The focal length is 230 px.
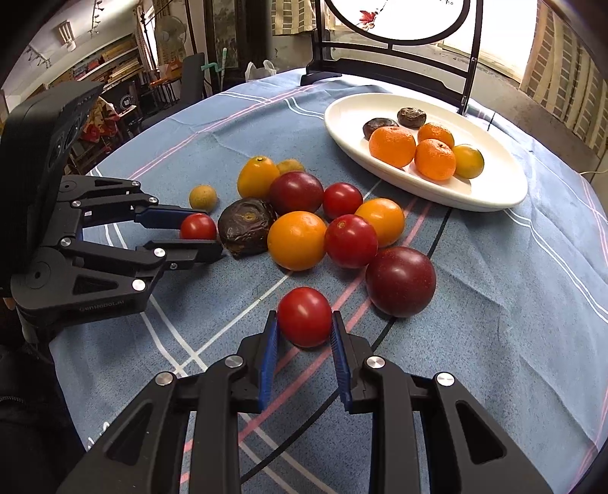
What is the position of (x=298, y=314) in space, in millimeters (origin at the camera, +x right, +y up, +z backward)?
(-3, -26, -108)

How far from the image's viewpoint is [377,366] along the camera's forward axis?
0.073m

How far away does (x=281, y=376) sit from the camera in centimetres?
11.6

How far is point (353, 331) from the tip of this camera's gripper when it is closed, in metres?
0.028

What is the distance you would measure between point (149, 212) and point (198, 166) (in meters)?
0.126

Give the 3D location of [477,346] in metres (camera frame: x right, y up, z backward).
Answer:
(0.111, -0.057, -0.113)

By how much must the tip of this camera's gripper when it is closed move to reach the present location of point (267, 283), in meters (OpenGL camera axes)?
(-0.026, 0.021, -0.021)

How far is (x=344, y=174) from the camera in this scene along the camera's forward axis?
214 mm

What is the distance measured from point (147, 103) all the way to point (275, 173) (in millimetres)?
4220

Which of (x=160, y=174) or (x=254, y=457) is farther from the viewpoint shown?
(x=160, y=174)

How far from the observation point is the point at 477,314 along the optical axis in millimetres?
123

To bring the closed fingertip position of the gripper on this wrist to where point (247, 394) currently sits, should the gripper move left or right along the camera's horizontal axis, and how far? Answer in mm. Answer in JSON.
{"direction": "left", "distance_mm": 20}

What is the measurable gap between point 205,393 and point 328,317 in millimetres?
69

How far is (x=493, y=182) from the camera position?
193 millimetres

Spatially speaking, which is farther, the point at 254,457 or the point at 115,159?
the point at 115,159

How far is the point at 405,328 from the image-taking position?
0.129 meters

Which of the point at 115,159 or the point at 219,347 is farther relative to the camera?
the point at 115,159

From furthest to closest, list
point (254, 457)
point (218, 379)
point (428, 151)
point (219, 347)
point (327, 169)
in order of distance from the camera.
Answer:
point (327, 169), point (428, 151), point (219, 347), point (254, 457), point (218, 379)

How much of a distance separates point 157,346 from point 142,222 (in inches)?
3.47

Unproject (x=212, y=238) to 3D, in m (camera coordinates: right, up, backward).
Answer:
(-0.065, 0.014, -0.154)

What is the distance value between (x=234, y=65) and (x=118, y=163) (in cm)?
146.7

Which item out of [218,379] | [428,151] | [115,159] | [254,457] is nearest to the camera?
[218,379]

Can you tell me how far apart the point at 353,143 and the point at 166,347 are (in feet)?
0.846

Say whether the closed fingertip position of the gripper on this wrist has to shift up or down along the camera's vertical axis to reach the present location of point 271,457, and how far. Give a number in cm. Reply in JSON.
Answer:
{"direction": "down", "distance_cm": 6.6}

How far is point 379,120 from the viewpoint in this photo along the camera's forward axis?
22.7 centimetres

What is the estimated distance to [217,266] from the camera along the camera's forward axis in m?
0.159

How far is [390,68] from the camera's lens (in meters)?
0.338
